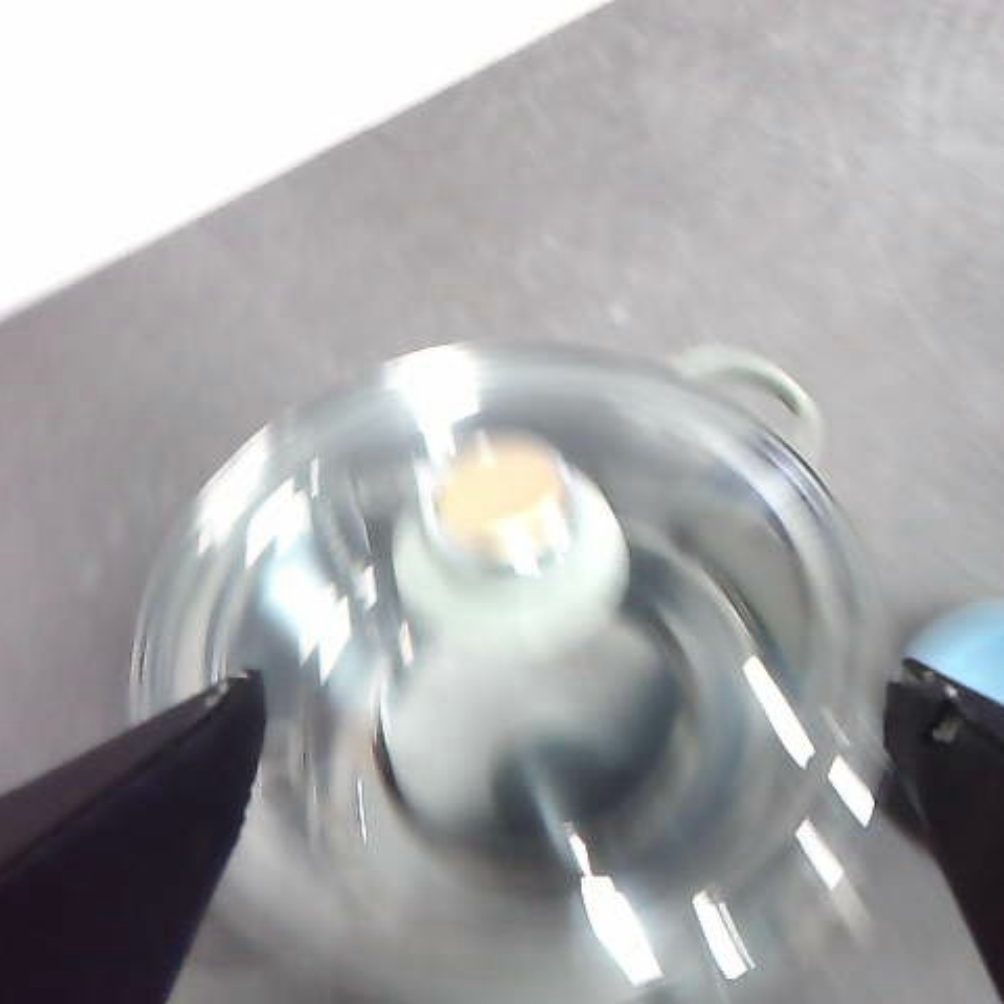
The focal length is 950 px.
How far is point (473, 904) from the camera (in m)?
0.36
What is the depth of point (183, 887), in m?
0.11
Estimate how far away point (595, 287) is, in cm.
60.4
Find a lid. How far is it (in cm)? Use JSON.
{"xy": [534, 590], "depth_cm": 29.6}
